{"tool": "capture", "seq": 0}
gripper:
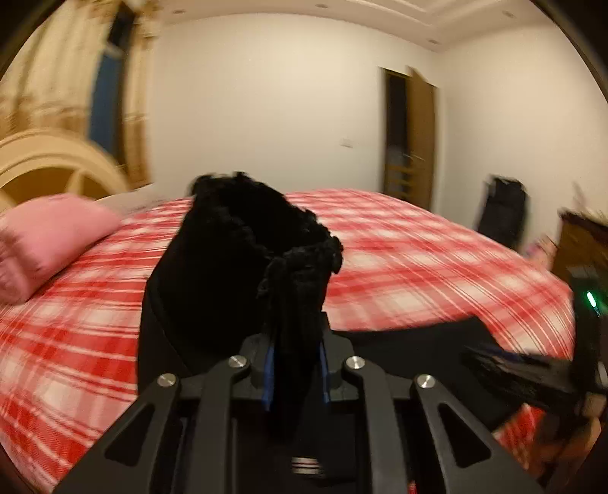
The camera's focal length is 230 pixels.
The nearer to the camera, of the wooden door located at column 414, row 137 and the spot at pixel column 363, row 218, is the spot at pixel column 363, row 218.
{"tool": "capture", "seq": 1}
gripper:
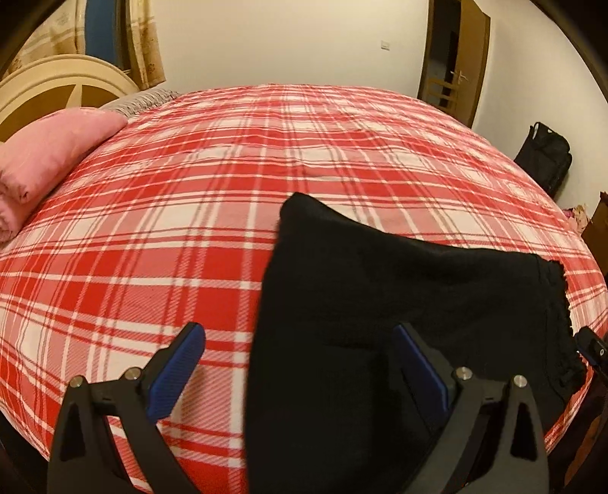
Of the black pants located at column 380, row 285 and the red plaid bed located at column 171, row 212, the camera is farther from the red plaid bed.
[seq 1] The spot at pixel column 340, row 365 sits 0.4 ft from the camera.
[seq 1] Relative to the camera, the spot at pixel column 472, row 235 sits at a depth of 0.7 ft.
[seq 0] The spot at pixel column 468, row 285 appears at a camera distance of 1.3 ft.
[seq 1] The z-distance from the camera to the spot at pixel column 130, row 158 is 1.2 ft.
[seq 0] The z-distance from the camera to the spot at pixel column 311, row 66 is 6.0 ft.
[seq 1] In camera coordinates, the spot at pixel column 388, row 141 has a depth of 1.3 ft.
